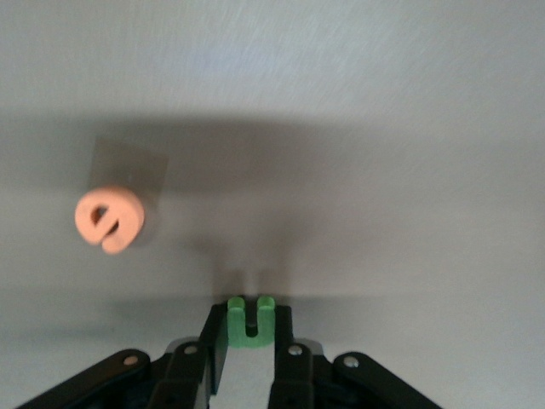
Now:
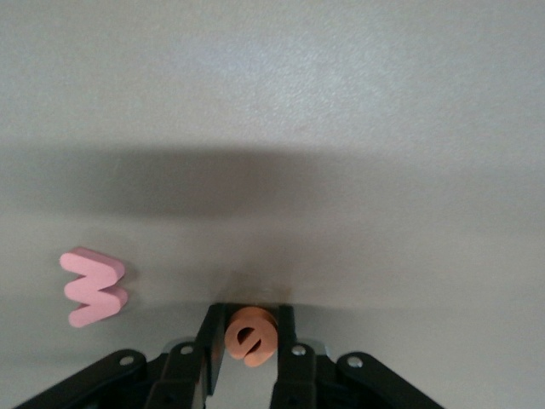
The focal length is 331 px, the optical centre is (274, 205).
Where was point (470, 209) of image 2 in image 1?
[370, 62]
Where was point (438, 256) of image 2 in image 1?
[336, 121]
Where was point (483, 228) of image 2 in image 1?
[385, 87]
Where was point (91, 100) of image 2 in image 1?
out of view
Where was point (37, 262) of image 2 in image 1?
out of view
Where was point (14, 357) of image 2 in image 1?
out of view
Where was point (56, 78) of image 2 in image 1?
out of view
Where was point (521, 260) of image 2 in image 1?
[429, 127]
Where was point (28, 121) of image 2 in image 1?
out of view
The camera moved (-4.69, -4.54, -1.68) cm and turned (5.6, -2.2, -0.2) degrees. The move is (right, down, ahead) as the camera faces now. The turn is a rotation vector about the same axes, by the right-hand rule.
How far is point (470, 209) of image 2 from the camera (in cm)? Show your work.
In image 1: (370, 62)
Lens distortion: small
Corrected for the turn = (370, 62) rotated by (-5.6, 2.2, 0.2) degrees = (381, 98)
Parallax in y = 98 - 209 = -111 px
Pixels from centre = 98 - 205 = -107 px
Depth = (focal length × move down - pixels from centre × move ahead) / parallax = (331 × (-4.54) - (-107) × (-1.68)) / (-111) = (-1502.74 - 179.76) / (-111) = -1682.5 / (-111) = 15.2 cm
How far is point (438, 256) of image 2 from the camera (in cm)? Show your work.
In image 1: (336, 121)
Lens distortion: small
Corrected for the turn = (336, 121) rotated by (-5.6, 2.2, 0.2) degrees = (348, 154)
Parallax in y = 154 - 256 = -102 px
Pixels from centre = 154 - 205 = -51 px
Depth = (focal length × move down - pixels from centre × move ahead) / parallax = (331 × (-4.54) - (-51) × (-1.68)) / (-102) = (-1502.74 - 85.68) / (-102) = -1588.42 / (-102) = 15.6 cm
